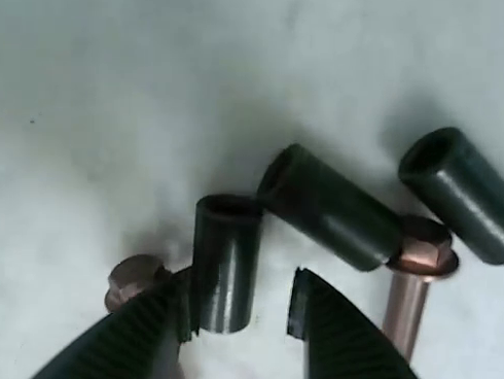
the black sleeve, width
Measure in centimeters.
-> 1.8 centimetres
What is the longest dimension of the black sleeve?
a. 2.1 centimetres
b. 4.0 centimetres
-> b.
Find the distance between the copper bolt and the camera.
a. 38.1 centimetres
b. 13.9 centimetres
c. 27.2 centimetres
d. 19.5 centimetres
-> b.
Could you estimate how far the black sleeve is from the camera?
a. 27.0 centimetres
b. 13.1 centimetres
-> b.
